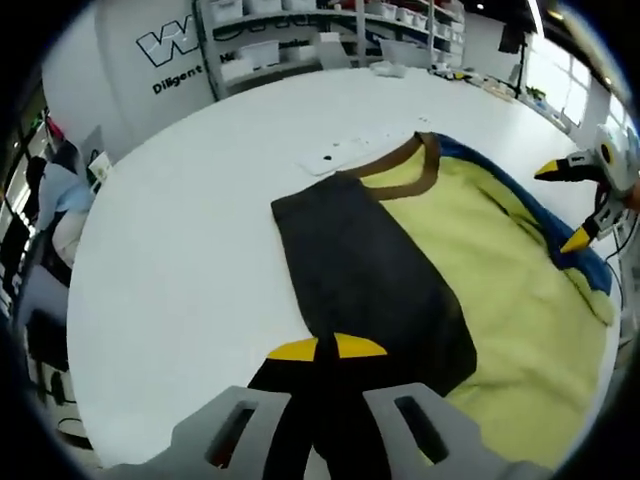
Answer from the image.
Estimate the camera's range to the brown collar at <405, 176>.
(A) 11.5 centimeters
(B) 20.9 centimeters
B

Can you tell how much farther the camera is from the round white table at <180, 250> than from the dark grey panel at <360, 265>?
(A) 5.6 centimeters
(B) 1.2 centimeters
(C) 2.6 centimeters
C

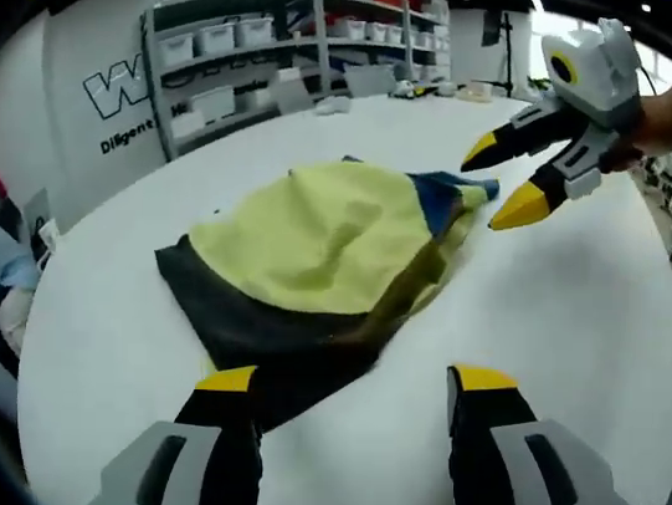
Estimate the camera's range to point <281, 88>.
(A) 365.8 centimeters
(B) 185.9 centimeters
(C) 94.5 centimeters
B

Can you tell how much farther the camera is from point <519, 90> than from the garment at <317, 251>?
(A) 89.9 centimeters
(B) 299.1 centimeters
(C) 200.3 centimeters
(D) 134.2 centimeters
C

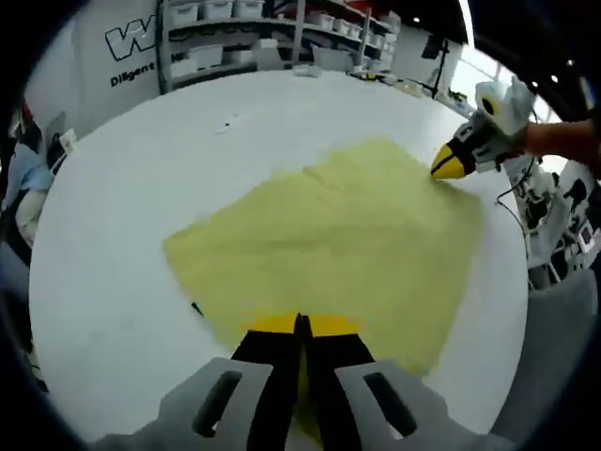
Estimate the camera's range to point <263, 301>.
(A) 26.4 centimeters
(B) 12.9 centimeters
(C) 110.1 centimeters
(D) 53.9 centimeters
B

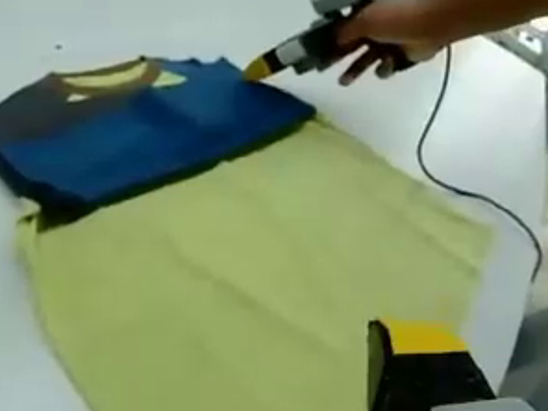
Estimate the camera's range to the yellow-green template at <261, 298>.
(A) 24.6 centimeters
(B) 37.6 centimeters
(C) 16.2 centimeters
A

